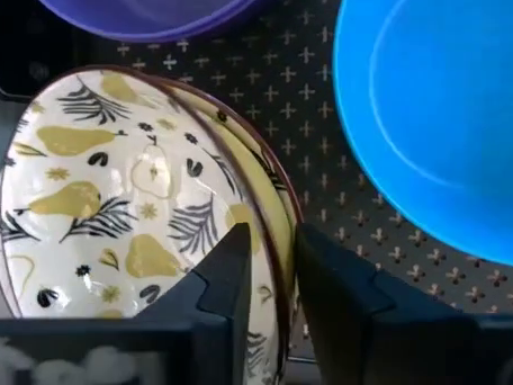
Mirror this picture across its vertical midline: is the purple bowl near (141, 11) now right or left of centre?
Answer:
Right.
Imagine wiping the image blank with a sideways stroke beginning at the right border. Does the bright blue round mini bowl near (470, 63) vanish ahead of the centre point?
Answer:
Yes.
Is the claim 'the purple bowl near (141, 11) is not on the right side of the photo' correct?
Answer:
Yes.
